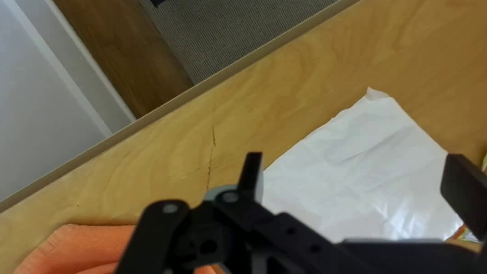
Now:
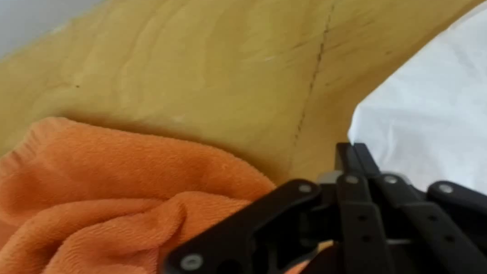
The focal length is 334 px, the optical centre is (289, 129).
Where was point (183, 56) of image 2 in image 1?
[137, 182]
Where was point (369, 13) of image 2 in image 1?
[229, 151]
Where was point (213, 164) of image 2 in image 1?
hidden
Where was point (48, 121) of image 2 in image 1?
[63, 228]
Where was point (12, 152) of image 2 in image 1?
[39, 248]
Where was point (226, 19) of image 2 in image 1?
[158, 161]
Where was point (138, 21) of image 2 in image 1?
[111, 168]
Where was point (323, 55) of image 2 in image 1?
[211, 172]
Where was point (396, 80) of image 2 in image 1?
hidden
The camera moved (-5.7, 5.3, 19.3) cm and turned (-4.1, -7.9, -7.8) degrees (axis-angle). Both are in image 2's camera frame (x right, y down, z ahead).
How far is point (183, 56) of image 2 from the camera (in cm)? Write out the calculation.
Match in image 1: (137, 182)
Lens distortion: small
With the camera's turn undone = (137, 182) rotated by (4.1, 7.9, 7.8) degrees = (187, 139)
Parallax in y = 139 − 56 = 83 px
Pixels from centre = 139 − 129 = 10 px
Depth = (focal length × move down − pixels from centre × move ahead) ÷ parallax = (334 × 5.3 − 10 × 19.3) ÷ 83 = (1770.2 − 193) ÷ 83 = 1577.2 ÷ 83 = 19.0 cm
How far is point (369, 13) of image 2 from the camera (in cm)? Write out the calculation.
Match in image 1: (229, 151)
Lens distortion: small
With the camera's turn undone = (229, 151) rotated by (4.1, 7.9, 7.8) degrees = (275, 122)
Parallax in y = 122 − 13 = 109 px
Pixels from centre = 122 − 129 = -7 px
Depth = (focal length × move down − pixels from centre × move ahead) ÷ parallax = (334 × 5.3 − (-7) × 19.3) ÷ 109 = (1770.2 − (-135.1)) ÷ 109 = 1905.3 ÷ 109 = 17.5 cm
